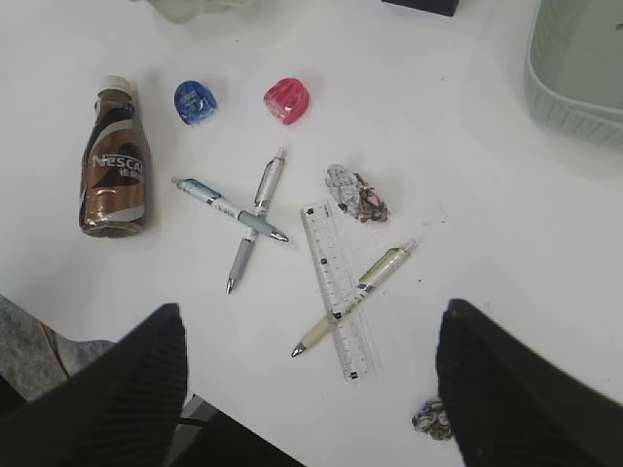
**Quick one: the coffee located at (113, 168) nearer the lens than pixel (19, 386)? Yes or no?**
Yes.

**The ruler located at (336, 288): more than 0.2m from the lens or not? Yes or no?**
Yes.

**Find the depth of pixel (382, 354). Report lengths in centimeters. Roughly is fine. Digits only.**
41

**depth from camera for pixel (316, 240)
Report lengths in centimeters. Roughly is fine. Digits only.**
44

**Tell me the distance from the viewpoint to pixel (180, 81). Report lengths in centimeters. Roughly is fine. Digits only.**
52

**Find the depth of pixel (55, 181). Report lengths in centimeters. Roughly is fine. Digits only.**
54

